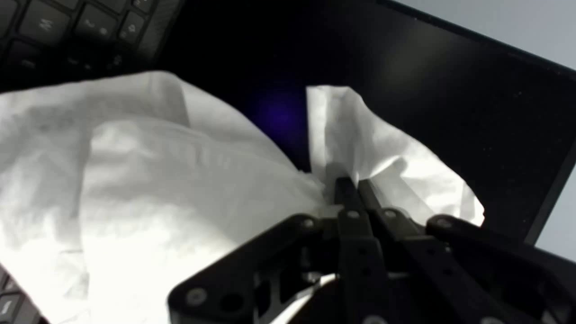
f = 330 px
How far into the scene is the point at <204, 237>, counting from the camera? 15.9 centimeters.
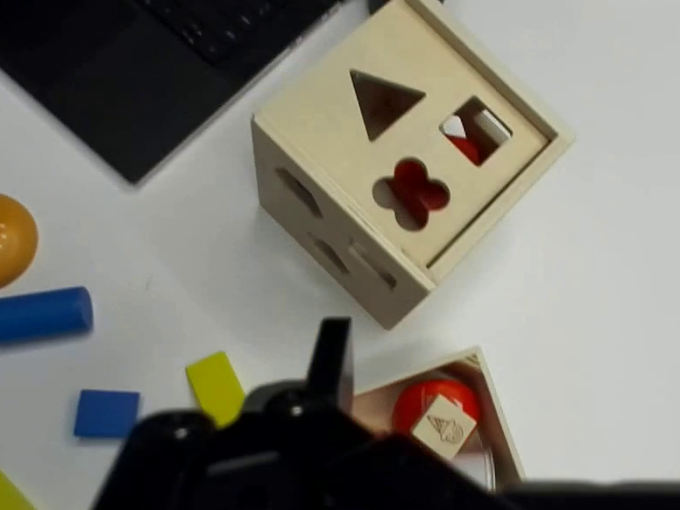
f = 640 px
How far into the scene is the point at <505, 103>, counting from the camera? 40.4 centimeters.
